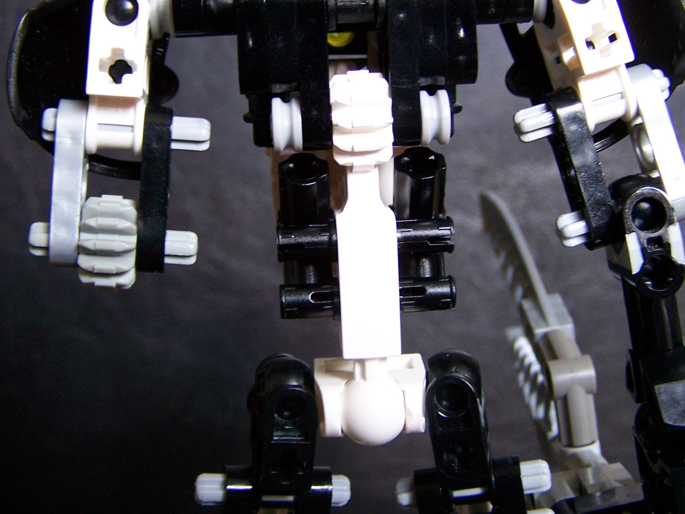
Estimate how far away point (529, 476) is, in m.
0.161
